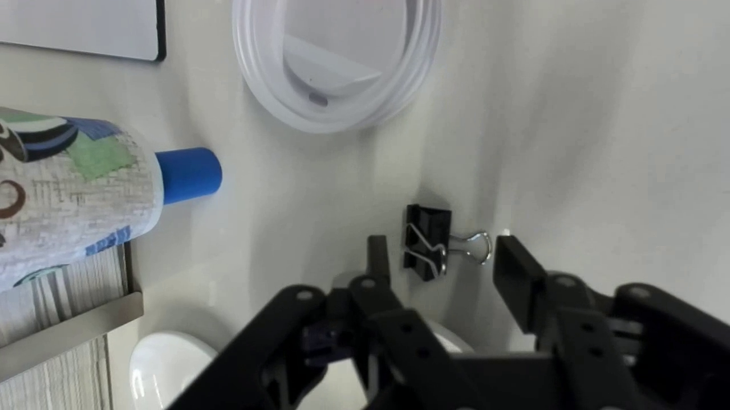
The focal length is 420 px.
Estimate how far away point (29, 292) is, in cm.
24.3
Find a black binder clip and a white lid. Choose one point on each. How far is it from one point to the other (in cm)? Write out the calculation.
Black binder clip: pixel (429, 235), depth: about 19.2 cm
White lid: pixel (335, 54), depth: about 18.5 cm
Offset in the image plane: about 9.1 cm
Depth offset = 19.2 - 18.5 = 0.7 cm
Straight-line distance = sqrt(offset in the image plane^2 + depth offset^2) = sqrt(9.1^2 + 0.7^2) = 9.1 cm
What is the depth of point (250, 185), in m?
0.246
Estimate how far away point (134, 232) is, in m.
0.202
